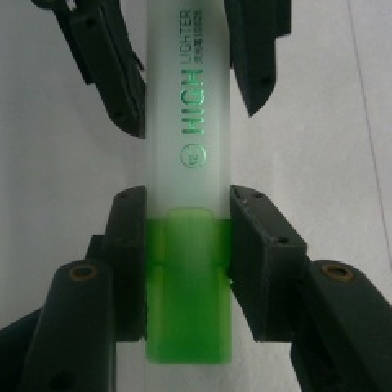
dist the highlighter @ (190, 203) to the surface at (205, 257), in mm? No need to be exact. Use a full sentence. Going straight from the highlighter @ (190, 203) to the surface at (205, 257) covers 13 mm.
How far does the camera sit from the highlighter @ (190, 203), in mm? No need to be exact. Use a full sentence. From the lens, the highlighter @ (190, 203) is about 82 mm away.
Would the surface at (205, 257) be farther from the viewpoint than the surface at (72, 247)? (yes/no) No.
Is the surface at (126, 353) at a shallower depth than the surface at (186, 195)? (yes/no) No.
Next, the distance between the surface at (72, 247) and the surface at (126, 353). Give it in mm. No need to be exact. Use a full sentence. The surface at (72, 247) and the surface at (126, 353) sit about 44 mm from each other.
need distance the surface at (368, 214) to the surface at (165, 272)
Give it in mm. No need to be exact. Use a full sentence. The segment joining the surface at (368, 214) and the surface at (165, 272) has a length of 93 mm.
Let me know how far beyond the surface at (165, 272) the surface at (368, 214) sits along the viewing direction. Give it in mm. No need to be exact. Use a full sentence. The depth of the surface at (368, 214) minus the depth of the surface at (165, 272) comes out to 58 mm.
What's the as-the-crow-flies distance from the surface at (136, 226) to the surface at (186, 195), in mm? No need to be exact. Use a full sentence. The 3D distance between the surface at (136, 226) and the surface at (186, 195) comes to 14 mm.
